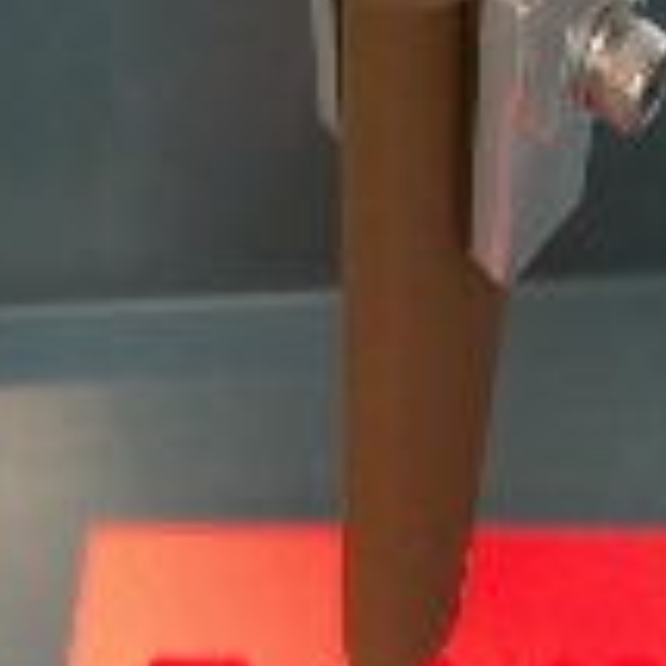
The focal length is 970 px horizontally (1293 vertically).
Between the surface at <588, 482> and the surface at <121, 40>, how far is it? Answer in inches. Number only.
9.5
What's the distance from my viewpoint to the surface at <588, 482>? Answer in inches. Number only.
16.4
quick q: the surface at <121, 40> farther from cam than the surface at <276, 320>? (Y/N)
N.
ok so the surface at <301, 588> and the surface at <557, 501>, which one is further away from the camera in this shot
surface at <557, 501>
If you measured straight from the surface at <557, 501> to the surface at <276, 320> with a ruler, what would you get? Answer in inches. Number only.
5.7
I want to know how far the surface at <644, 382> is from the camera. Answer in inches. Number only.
17.2
